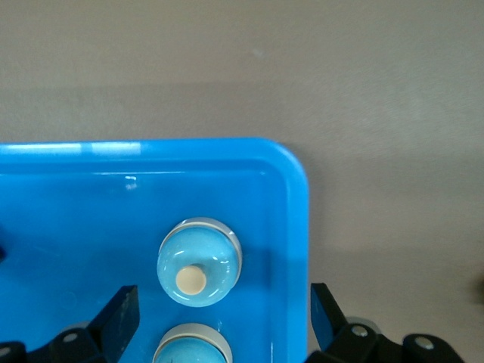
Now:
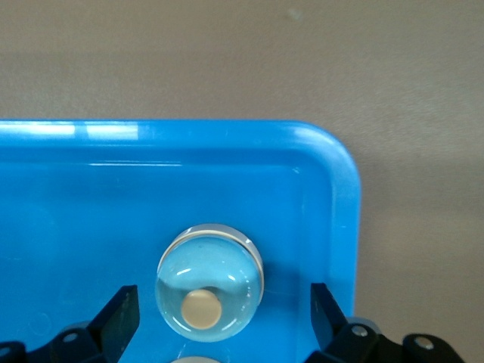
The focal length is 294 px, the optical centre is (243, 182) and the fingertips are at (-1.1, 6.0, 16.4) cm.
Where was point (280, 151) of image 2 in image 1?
[249, 161]
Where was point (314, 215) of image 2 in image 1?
[277, 209]
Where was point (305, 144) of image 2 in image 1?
[266, 155]
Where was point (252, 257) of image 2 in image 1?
[231, 242]
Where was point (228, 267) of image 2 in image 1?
[211, 249]
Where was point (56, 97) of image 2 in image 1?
[75, 121]
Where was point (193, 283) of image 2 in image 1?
[185, 262]
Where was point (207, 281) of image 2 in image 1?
[195, 259]
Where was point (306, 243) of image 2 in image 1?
[273, 230]
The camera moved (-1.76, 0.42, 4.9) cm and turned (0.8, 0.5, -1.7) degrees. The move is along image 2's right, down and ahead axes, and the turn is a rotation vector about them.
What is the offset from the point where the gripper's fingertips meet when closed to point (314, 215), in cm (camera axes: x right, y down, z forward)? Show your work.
In image 1: (277, 209)
Lens distortion: small
Without the rotation = (277, 209) rotated by (-0.8, -0.5, 1.7) degrees = (274, 214)
Parallax in x = 274 − 314 = -40 px
Pixels from centre = 274 − 243 = 31 px
Depth = (focal length × move right − pixels from centre × move ahead) ÷ parallax = (294 × (-1.76) − 31 × 4.9) ÷ (-40) = (-517.44 − 151.9) ÷ (-40) = -669.34 ÷ (-40) = 16.7 cm
Right of the camera = (x − centre x) × depth ÷ focal length = (314 − 243) × 16.7 ÷ 294 = 4.0 cm
Down from the camera = (y − centre y) × depth ÷ focal length = (215 − 182) × 16.7 ÷ 294 = 1.9 cm
From the fingertips = (right, down, depth) − fingertips = (4.0, 1.9, 16.7) − (-1.1, 6.0, 16.4) = (5.1, -4.1, 0.3) cm
If I closed now, would that point be between the fingertips? no
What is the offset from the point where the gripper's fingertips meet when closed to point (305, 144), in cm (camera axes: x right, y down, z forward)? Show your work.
In image 1: (266, 155)
Lens distortion: small
Without the rotation = (266, 155) rotated by (-0.8, -0.5, 1.7) degrees = (264, 160)
Parallax in x = 264 − 305 = -41 px
Pixels from centre = 264 − 243 = 21 px
Depth = (focal length × move right − pixels from centre × move ahead) ÷ parallax = (294 × (-1.76) − 21 × 4.9) ÷ (-41) = (-517.44 − 102.9) ÷ (-41) = -620.34 ÷ (-41) = 15.1 cm
Right of the camera = (x − centre x) × depth ÷ focal length = (305 − 243) × 15.1 ÷ 294 = 3.2 cm
Down from the camera = (y − centre y) × depth ÷ focal length = (144 − 182) × 15.1 ÷ 294 = -2.0 cm
From the fingertips = (right, down, depth) − fingertips = (3.2, -2.0, 15.1) − (-1.1, 6.0, 16.4) = (4.3, -8.0, -1.3) cm
If I closed now, would that point be between the fingertips? no
